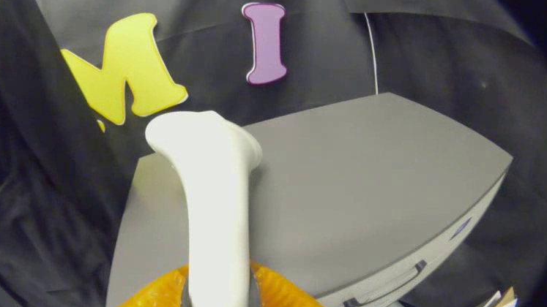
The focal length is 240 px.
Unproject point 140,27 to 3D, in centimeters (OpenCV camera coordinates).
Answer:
(-30.1, -37.6, 43.6)

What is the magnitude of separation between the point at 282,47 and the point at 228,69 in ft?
0.605

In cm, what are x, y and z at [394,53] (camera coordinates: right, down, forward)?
(40.5, -36.4, 61.0)

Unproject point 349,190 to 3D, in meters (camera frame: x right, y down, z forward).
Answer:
(0.074, 0.039, 0.216)

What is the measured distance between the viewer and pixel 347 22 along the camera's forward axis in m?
0.633

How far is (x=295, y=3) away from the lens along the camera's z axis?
22.70 inches

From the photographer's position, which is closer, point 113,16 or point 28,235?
point 28,235

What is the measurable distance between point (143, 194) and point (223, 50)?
50.1cm

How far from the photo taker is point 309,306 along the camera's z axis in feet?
0.273

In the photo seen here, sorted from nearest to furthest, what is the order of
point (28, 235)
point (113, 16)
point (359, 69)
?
point (28, 235) < point (113, 16) < point (359, 69)

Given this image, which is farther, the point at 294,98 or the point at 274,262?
the point at 294,98

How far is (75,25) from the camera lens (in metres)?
0.347

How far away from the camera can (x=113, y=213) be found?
0.685 ft

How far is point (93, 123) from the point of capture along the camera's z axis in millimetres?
200

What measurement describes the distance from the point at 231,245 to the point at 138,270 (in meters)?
0.107

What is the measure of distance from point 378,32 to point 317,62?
0.261 metres

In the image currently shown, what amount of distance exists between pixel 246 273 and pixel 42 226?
0.607 ft

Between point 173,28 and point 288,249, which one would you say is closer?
point 288,249

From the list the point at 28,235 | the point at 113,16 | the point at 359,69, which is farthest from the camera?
the point at 359,69

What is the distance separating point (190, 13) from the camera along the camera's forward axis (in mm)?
481

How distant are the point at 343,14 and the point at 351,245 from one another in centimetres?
77.9

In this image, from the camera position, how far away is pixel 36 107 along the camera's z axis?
0.395ft

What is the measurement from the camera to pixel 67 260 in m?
0.135
